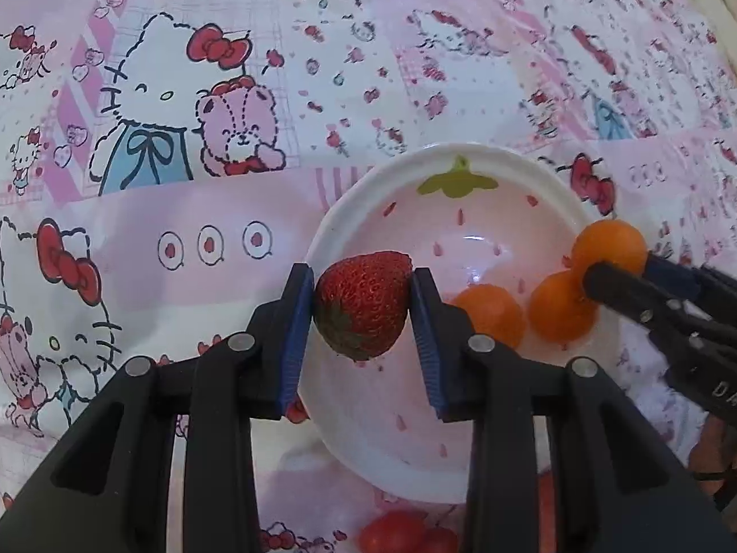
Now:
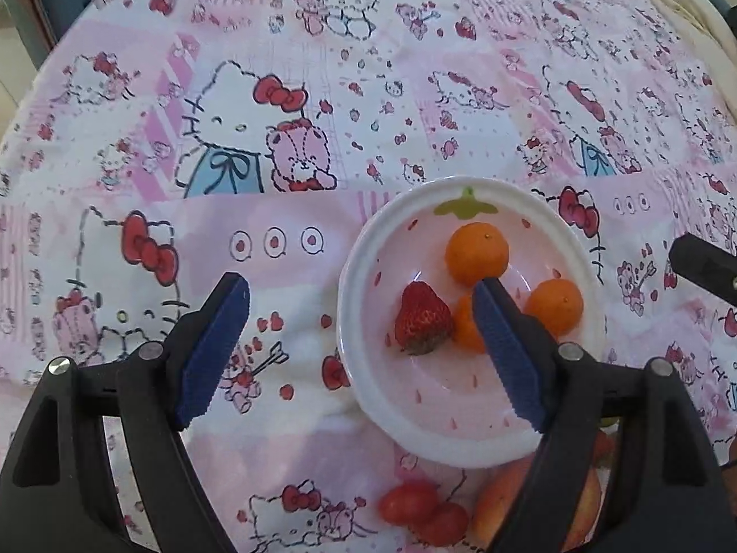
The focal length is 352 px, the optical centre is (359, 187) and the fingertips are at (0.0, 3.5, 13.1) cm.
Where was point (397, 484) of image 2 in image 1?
[380, 515]
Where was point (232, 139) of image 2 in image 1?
[155, 112]
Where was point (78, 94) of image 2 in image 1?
out of view
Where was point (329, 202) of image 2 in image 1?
[276, 186]
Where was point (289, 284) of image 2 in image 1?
[231, 298]
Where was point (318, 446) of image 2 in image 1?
[285, 487]
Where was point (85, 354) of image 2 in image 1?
[28, 385]
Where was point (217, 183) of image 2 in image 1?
[135, 173]
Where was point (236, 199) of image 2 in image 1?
[160, 192]
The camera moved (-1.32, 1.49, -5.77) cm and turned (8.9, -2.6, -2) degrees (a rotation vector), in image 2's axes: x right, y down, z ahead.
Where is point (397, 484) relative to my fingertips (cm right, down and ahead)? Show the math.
Match in image 1: (380, 515)
Lens distortion: too large to triangulate
Depth by eye ≈ 15.2 cm
Right of the camera ≈ 2.3 cm
Down from the camera ≈ 17.6 cm
From the fingertips = (right, down, depth) - fingertips = (2.3, 17.6, 15.2) - (0.0, 3.5, 13.1) = (2.3, 14.1, 2.1) cm
Between the fingers? no
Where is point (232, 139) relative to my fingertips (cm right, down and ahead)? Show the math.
Match in image 1: (155, 112)
Lens distortion: too large to triangulate
Depth by eye ≈ 23.0 cm
Right of the camera ≈ -8.8 cm
Down from the camera ≈ -3.3 cm
From the fingertips = (right, down, depth) - fingertips = (-8.8, -3.3, 23.0) - (0.0, 3.5, 13.1) = (-8.8, -6.8, 9.9) cm
Between the fingers? no
